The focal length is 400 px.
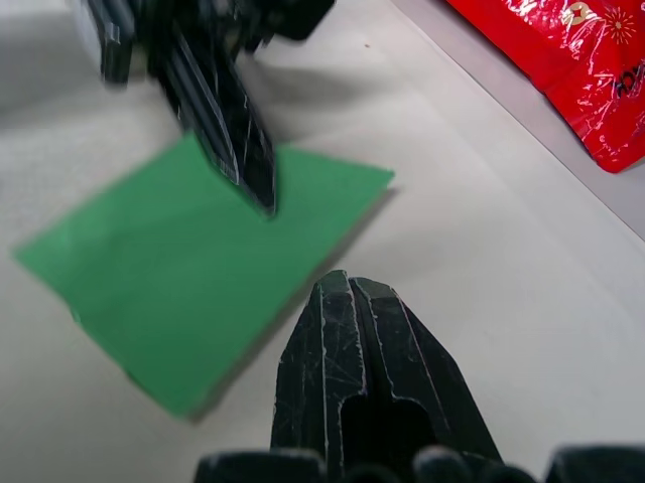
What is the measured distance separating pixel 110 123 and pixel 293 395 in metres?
0.16

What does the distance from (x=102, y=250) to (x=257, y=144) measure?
0.07 m

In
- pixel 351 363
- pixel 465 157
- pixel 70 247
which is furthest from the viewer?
pixel 465 157

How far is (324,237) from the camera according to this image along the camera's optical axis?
15.1cm

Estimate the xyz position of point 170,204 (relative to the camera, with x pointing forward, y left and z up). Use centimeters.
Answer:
(14.8, 5.7, 1.3)

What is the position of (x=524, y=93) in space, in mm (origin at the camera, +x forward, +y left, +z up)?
(238, -123, 89)

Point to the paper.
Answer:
(180, 272)

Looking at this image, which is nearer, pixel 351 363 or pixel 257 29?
pixel 351 363

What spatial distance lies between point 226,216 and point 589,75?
20.9 centimetres

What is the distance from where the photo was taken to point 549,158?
0.22 metres

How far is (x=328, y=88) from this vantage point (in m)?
0.22

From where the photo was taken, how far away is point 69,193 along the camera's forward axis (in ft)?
0.48

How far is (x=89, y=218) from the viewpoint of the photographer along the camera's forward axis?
14.1 cm

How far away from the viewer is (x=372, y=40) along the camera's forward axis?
0.843 feet

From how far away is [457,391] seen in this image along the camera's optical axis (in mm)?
62

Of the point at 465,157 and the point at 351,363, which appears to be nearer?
the point at 351,363

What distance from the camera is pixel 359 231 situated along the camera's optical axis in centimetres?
16.1

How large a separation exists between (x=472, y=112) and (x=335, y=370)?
0.22 m
